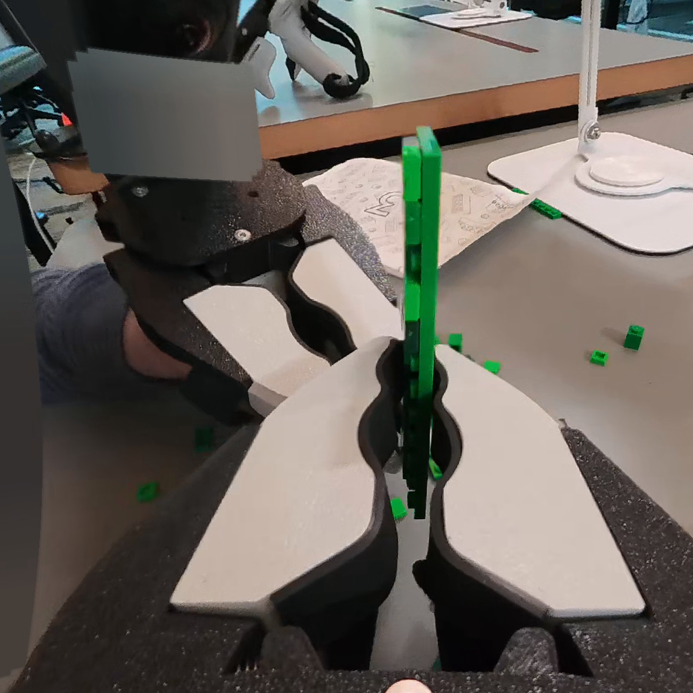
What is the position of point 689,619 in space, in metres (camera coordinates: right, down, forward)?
(0.045, 0.036, 0.053)

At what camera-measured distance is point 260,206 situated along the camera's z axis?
0.198 metres

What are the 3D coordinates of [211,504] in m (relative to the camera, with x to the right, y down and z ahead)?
(-0.021, 0.027, 0.080)

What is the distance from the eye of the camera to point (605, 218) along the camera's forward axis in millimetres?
350

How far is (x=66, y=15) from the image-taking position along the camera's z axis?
2.857 ft

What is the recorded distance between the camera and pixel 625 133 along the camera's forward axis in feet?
1.618

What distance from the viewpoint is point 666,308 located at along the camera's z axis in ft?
0.862

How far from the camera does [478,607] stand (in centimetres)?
6.4

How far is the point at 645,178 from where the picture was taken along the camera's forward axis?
37.5 cm

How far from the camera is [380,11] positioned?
4.030ft

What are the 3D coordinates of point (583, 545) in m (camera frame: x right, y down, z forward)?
(0.036, 0.030, 0.064)

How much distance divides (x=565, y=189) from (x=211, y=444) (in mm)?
355

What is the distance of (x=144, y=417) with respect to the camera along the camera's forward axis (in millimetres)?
275

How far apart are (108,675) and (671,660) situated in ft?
0.220
